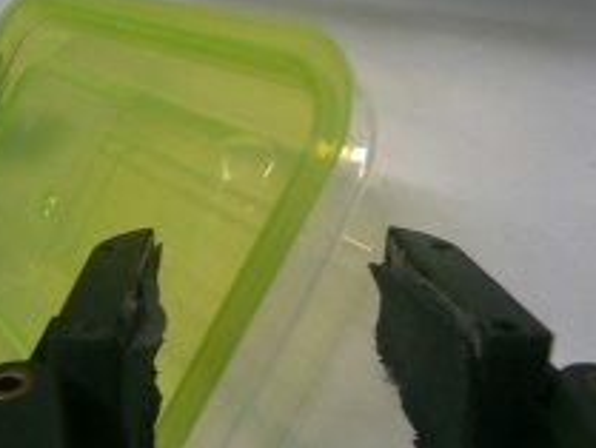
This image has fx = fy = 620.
Operator: Which is closest to the camera between pixel 346,386 and pixel 560,380?
Robot: pixel 560,380
Operator: Depth estimate for pixel 477,432, please. Report lengths in centimetres.
Robot: 7.5 centimetres
Operator: Is the camera more than 6 centimetres away from pixel 534,275? Answer yes or no.
Robot: yes
Operator: For this image, determine the depth of pixel 403,323. Report lengths in centimetres.
Robot: 9.4 centimetres
Operator: How far is pixel 372,321 from where the picture was taken? Report lengths in centimetres.
Robot: 14.4 centimetres
Operator: Taking 4 centimetres as the threshold, is pixel 429,375 beyond it from the camera? Answer yes or no.
Robot: yes
Operator: how far pixel 346,386 from pixel 560,380
Report lengths in centimetres.
Robot: 7.5 centimetres
Operator: Based on this photo, what's the distance between pixel 534,275 and pixel 429,375? Report lengths in centimetres.
Robot: 5.4 centimetres
